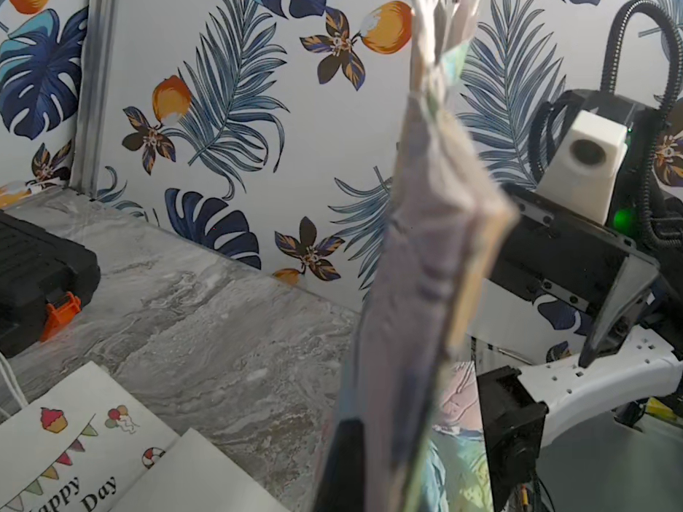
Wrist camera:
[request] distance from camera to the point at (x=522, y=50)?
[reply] 0.666 metres.
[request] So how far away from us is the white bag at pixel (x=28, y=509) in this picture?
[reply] 0.455 metres.
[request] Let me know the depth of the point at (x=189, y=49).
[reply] 0.820 metres.
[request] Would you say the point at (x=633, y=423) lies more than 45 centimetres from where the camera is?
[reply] Yep.
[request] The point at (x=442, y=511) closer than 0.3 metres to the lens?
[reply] Yep.
